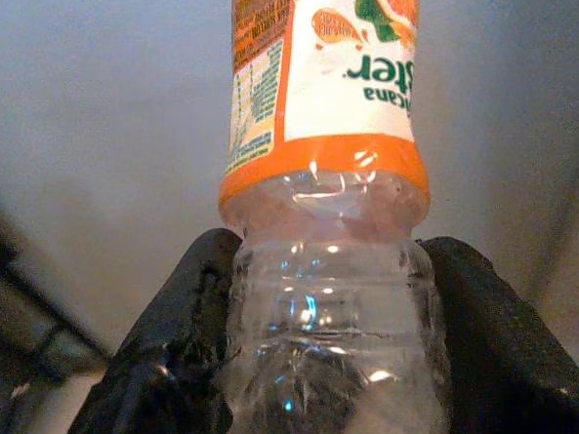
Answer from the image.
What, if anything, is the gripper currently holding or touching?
A clear plastic bottle
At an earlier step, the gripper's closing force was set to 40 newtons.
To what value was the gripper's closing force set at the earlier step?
The gripper's closing force was set to 40 newtons.
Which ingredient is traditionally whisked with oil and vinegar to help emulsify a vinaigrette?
Mustard
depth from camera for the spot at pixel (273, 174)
7.3 centimetres
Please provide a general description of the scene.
A transparent plastic bottle with an orange and white label appears upside down between two dark gripper fingers. The label bears green lettering and a fruit illustration. Behind it is a plain, greyish surface, with some dark, indistinct shapes at the left edge.
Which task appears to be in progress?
Grasping or handling an item
